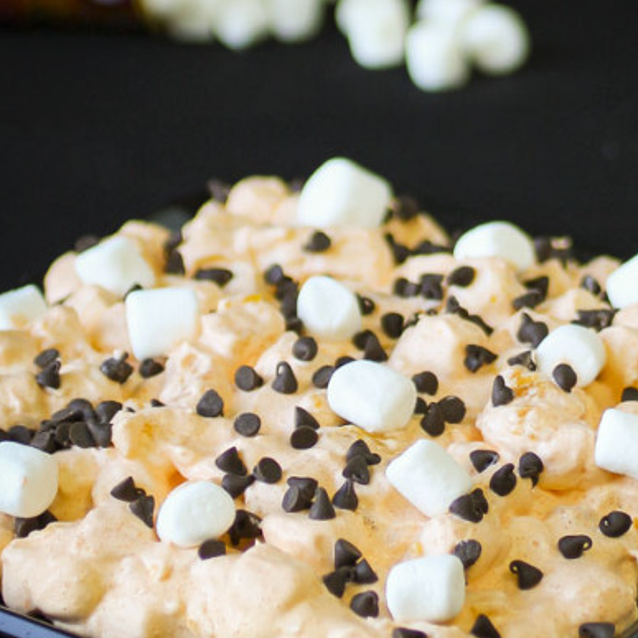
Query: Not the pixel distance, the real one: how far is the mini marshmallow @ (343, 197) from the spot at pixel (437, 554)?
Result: 8.3cm.
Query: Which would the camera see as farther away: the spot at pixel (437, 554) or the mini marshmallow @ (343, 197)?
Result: The mini marshmallow @ (343, 197).
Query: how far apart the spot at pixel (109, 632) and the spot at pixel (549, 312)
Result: 8.2cm.
